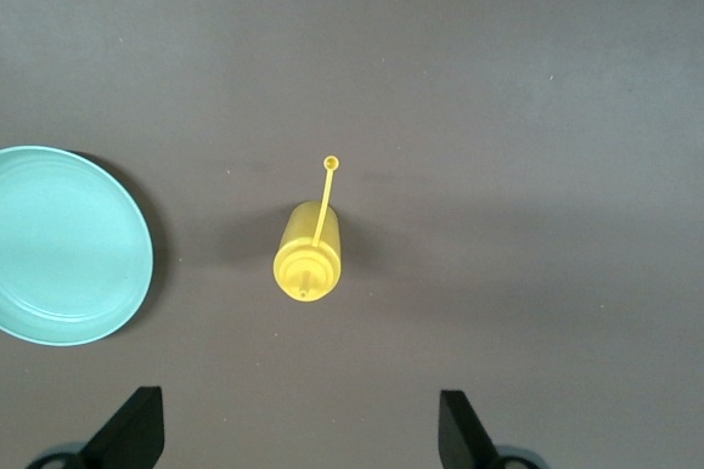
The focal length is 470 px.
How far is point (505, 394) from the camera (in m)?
0.519
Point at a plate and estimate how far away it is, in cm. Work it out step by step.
Location: (48, 244)
Opposite edges: (48, 148), (48, 344)
Size in the image = 344 − 148 = 196 px
Physical size ≈ 19.5 cm
Distance = focal length × physical size / size in the image = 470 × 19.5 / 196 = 46.8 cm
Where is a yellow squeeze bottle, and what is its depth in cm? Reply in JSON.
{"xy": [307, 263], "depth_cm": 32.1}
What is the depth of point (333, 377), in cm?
51.0
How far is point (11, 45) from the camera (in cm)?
42.1
